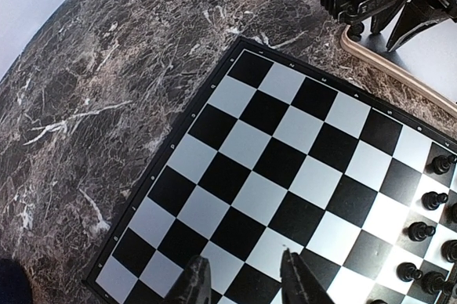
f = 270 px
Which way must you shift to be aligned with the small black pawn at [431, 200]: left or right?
Right

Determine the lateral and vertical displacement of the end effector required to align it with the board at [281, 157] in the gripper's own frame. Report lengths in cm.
3.0 centimeters right / 2.1 centimeters down

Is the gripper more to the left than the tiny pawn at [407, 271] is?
Yes

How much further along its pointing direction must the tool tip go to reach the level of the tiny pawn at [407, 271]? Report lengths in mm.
32 millimeters

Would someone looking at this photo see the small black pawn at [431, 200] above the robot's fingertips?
Yes

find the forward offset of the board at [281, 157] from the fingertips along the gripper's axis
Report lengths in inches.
4.5 inches

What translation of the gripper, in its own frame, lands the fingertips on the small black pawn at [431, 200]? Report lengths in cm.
14.8 centimeters right / 3.7 centimeters down / 6.8 centimeters forward

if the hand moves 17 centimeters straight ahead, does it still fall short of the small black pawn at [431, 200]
No

